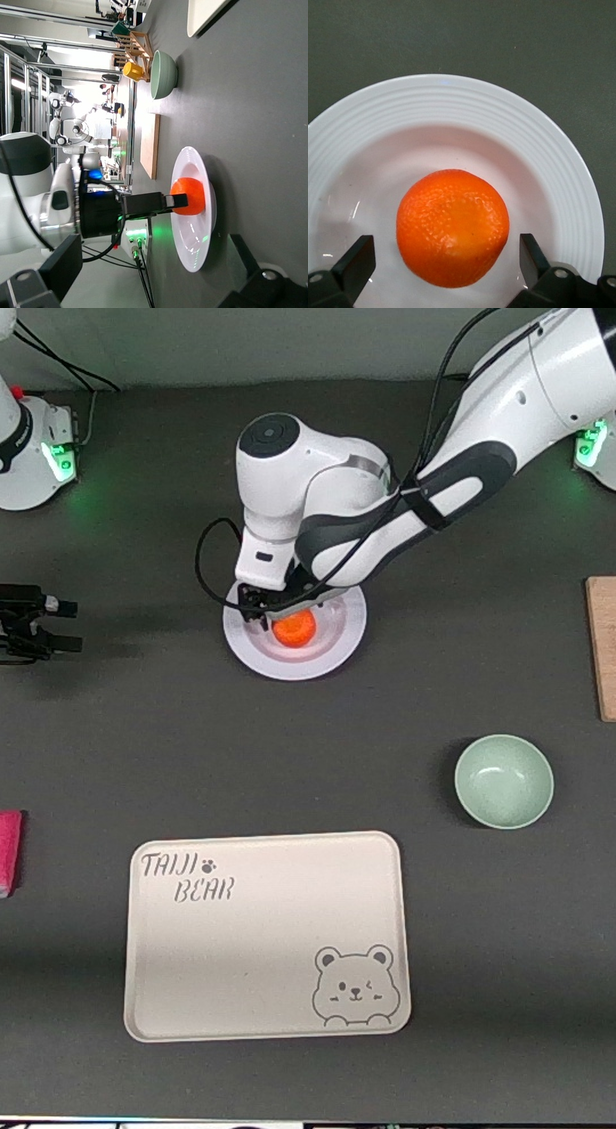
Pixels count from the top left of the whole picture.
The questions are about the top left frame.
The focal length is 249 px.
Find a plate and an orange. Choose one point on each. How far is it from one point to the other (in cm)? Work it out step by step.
Plate: at (193, 253), depth: about 42.9 cm
Orange: at (189, 196), depth: about 41.0 cm
Offset in the image plane: about 10.4 cm
Depth offset = 42.9 - 41.0 = 1.9 cm
Total distance = sqrt(offset in the image plane^2 + depth offset^2) = sqrt(10.4^2 + 1.9^2) = 10.6 cm
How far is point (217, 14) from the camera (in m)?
0.437
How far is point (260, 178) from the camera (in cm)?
29.8
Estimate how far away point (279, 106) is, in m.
0.270
